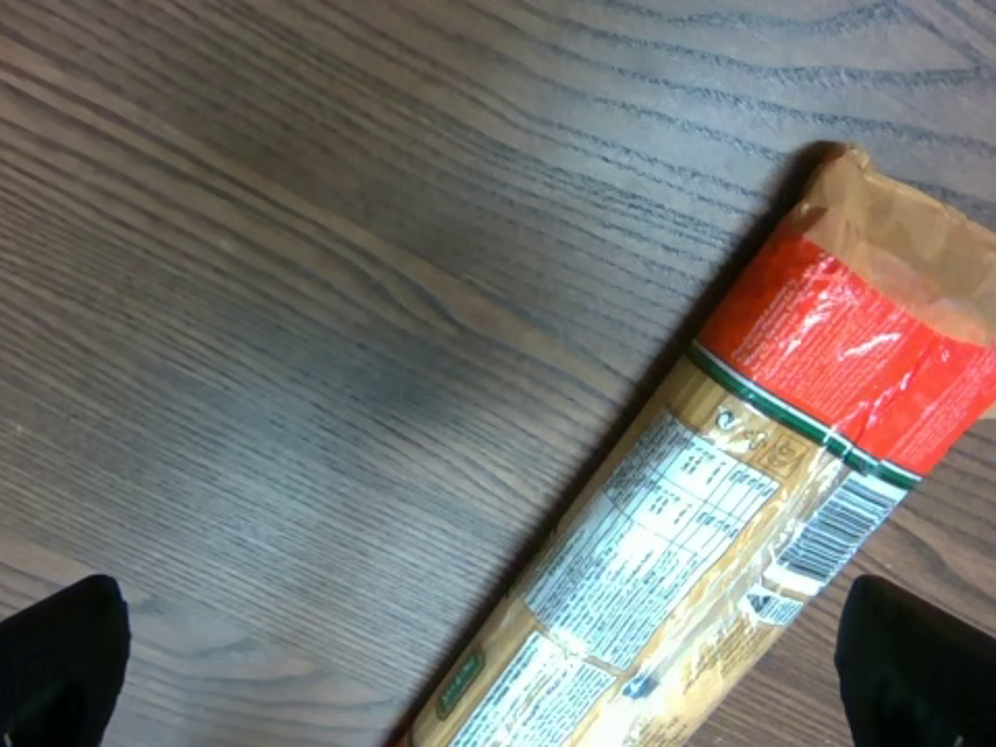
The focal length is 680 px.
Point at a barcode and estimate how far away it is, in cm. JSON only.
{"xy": [853, 511], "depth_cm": 20.2}
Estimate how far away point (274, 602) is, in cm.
25.4
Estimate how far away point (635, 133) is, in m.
0.195
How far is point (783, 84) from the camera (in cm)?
18.9
